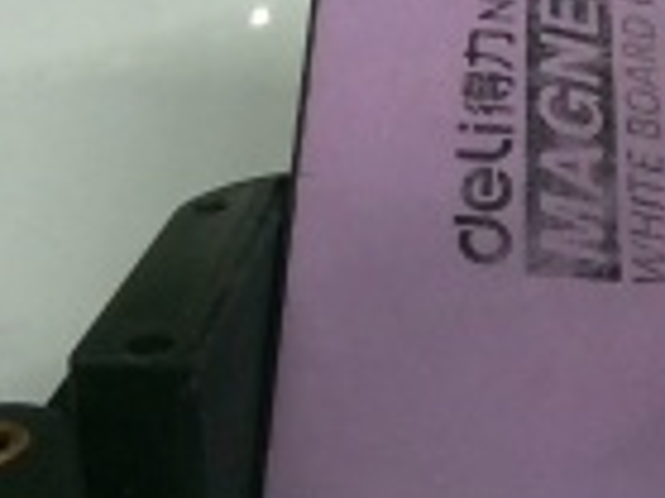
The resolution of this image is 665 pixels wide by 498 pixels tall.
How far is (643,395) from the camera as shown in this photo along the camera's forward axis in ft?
0.265

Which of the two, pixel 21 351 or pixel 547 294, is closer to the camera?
pixel 547 294

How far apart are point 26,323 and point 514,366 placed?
0.365 ft

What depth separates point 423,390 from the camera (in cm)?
8.1

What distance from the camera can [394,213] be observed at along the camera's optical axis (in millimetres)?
86

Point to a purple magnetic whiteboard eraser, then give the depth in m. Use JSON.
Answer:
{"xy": [566, 198], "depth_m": 0.086}

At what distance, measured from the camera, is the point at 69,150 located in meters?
0.191

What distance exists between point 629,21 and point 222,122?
0.114 m

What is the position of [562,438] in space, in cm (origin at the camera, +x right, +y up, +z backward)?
(1.8, -1.5, -8.0)

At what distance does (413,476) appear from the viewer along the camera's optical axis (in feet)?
0.260

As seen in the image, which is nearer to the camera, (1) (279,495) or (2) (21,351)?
(1) (279,495)

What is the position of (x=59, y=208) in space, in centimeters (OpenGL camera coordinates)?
(-4.6, 0.7, -18.5)

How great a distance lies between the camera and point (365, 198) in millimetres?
86

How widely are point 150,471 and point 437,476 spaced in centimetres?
2.2

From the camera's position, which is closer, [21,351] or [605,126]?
[605,126]

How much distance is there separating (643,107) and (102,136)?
0.125m

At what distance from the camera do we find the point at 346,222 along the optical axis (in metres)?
0.086

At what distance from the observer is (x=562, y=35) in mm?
92
